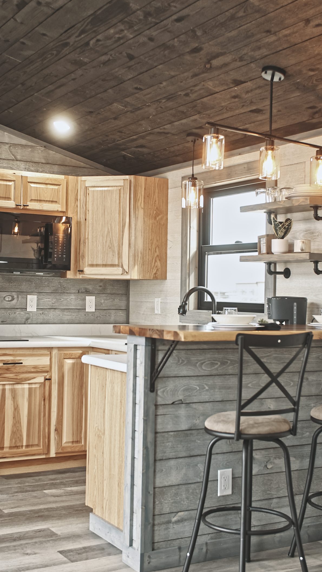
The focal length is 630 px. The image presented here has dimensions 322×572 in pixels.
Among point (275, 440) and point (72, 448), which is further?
point (72, 448)

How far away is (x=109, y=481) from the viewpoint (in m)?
2.99

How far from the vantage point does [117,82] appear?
12.0 feet

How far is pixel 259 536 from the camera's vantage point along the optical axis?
2953 mm

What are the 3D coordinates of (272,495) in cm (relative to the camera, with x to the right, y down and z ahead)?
(52, 98, 299)

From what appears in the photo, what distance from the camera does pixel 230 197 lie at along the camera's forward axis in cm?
446

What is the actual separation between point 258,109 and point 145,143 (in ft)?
3.78

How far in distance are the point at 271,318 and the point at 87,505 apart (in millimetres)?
1388

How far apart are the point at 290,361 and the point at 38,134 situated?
311 cm

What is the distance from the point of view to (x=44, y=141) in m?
4.94

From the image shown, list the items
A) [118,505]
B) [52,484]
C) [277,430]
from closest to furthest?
[277,430] → [118,505] → [52,484]

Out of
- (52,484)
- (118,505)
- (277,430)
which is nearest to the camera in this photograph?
(277,430)

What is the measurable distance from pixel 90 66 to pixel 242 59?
37.4 inches

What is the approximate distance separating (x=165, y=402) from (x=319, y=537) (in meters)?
1.12

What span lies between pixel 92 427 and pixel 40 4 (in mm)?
2084

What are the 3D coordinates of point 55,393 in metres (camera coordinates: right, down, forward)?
(-0.73, 0.74, 4.36)

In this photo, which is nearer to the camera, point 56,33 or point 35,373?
point 56,33

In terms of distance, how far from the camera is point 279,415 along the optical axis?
9.82 feet

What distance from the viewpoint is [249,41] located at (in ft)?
9.46

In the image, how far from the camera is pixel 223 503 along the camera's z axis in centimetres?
285

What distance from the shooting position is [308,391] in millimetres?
3127

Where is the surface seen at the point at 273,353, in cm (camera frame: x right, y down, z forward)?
(53, 32, 301)

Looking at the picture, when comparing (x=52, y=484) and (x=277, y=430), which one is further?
(x=52, y=484)
